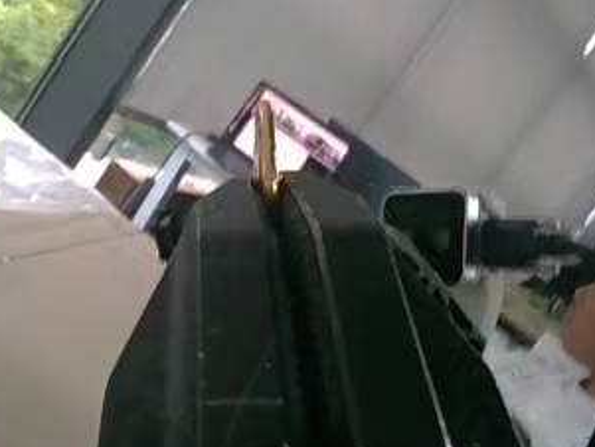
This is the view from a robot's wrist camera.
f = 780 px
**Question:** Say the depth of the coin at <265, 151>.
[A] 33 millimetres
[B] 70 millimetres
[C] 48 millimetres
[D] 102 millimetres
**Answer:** [D]

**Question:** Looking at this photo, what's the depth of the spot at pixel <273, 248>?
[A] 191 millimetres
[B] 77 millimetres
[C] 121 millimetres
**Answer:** [B]

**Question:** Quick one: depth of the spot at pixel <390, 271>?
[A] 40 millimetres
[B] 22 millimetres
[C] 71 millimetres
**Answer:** [C]

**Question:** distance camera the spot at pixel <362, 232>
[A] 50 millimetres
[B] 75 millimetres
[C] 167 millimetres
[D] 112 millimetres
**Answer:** [B]

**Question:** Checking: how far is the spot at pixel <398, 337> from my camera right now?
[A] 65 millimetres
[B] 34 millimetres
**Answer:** [A]

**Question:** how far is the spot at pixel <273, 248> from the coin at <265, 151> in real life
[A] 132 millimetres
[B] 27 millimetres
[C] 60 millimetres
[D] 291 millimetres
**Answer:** [B]

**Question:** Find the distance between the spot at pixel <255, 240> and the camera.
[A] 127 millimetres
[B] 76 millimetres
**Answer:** [B]

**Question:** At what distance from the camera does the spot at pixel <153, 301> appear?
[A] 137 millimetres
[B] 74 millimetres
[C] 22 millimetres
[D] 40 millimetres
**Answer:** [B]

